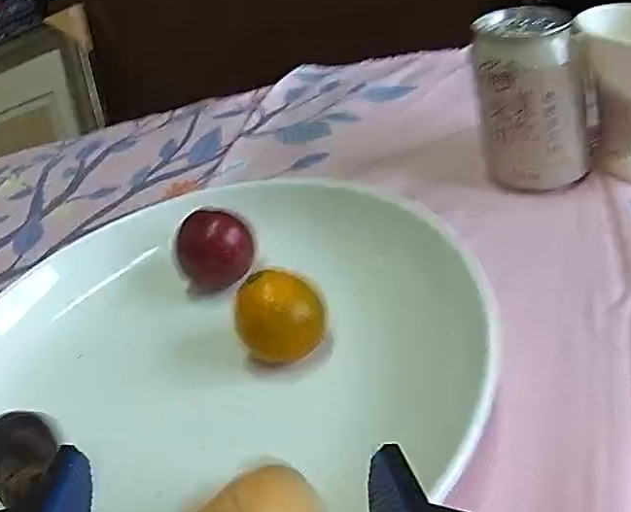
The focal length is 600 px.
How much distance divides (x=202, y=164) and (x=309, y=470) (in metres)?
0.29

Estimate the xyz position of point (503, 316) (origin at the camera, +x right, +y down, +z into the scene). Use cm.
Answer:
(8.1, 2.4, 24.7)

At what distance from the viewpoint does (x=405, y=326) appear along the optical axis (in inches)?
9.41

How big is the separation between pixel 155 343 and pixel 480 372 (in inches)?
6.33

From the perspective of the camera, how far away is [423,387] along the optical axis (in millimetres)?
209

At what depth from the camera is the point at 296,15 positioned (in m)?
1.03

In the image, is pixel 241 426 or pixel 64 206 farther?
pixel 64 206

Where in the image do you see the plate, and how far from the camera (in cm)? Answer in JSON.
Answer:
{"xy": [441, 324], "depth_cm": 22.3}

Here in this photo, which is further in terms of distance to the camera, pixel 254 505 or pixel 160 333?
pixel 160 333

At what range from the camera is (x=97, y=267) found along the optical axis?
318 millimetres

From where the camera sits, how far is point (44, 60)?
108.5 centimetres

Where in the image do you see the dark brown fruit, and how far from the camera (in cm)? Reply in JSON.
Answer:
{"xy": [19, 450], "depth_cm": 18.9}

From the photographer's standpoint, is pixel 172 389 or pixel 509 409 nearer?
pixel 509 409

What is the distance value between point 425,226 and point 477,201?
0.08 meters

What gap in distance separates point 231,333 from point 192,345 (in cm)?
1.9

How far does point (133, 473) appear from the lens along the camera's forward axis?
213mm

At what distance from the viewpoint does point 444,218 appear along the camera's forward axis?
12.53 inches

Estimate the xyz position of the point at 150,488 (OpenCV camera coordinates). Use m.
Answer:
(-0.061, 0.087, 0.206)

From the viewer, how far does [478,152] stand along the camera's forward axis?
0.36m
